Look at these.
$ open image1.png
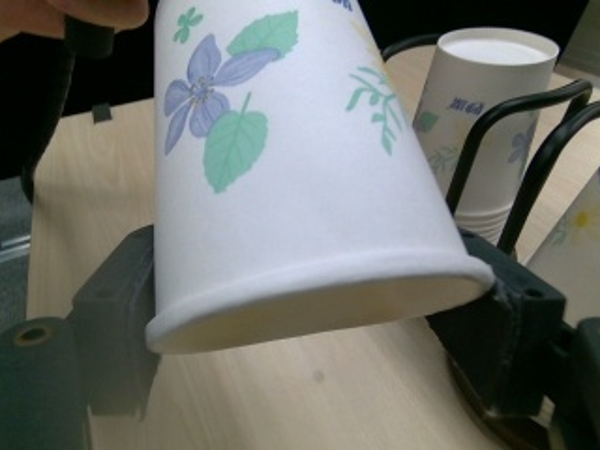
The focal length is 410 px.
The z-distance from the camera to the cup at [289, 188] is 50 millimeters.
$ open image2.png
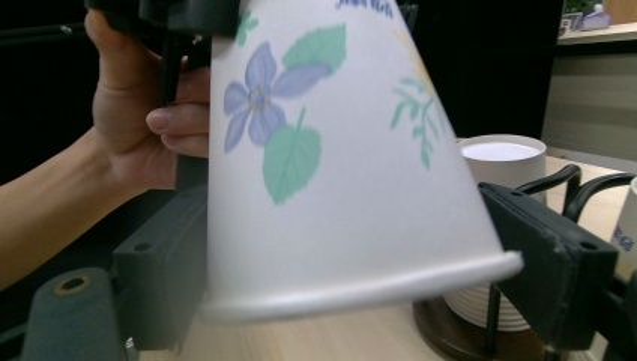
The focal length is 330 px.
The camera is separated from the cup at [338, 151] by 63 millimeters.
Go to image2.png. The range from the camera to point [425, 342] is 243 millimeters.
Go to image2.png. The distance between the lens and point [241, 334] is 280 millimeters.
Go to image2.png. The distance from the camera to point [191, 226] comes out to 73 millimeters.
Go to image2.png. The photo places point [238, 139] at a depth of 70 millimeters.
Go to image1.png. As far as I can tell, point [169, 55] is 74 millimeters from the camera.
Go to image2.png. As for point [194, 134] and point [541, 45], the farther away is point [541, 45].
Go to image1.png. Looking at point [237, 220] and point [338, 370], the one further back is point [338, 370].
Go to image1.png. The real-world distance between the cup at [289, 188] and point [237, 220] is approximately 8 millimeters.
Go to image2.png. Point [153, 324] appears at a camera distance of 64 millimeters.
